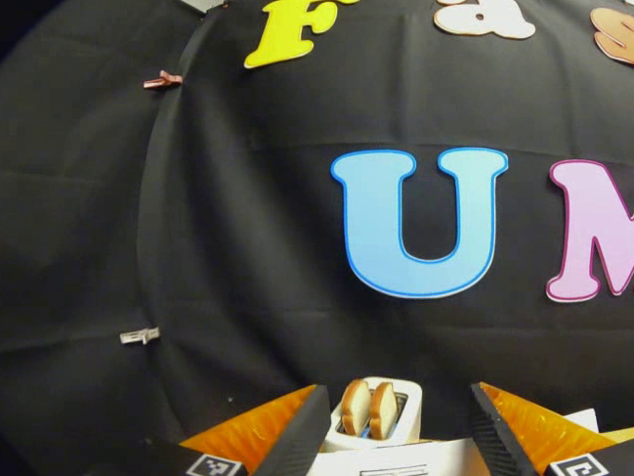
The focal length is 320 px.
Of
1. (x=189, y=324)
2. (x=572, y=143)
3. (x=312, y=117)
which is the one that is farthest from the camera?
(x=189, y=324)

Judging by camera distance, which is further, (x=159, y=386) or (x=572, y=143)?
(x=159, y=386)

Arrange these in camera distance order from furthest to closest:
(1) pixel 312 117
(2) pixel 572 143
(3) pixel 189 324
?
(3) pixel 189 324 > (1) pixel 312 117 > (2) pixel 572 143

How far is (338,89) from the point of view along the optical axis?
60.8cm

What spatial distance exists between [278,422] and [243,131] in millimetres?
707

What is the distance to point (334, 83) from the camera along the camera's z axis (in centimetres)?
61.1

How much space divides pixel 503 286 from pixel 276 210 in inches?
18.89

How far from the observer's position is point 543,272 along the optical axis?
45.4cm

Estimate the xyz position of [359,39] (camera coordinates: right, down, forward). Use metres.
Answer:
(0.062, -0.528, 0.590)

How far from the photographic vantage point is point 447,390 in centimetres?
51.0

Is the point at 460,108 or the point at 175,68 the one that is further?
the point at 175,68

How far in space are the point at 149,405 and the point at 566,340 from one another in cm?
98.8

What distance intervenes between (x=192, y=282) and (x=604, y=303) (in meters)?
0.90

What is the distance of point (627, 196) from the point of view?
0.37m

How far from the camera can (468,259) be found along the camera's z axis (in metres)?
0.51

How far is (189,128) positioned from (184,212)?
0.814 feet

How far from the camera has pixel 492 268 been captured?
0.49 m

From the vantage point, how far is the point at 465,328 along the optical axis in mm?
504

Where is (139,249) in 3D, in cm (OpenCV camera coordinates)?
(-45.9, 2.2, 70.4)

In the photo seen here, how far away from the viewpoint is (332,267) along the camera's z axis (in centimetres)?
60.8

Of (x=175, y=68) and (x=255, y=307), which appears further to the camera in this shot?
(x=175, y=68)

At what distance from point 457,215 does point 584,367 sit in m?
0.45

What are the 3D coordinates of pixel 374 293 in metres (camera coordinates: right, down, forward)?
(0.107, 0.119, 0.572)
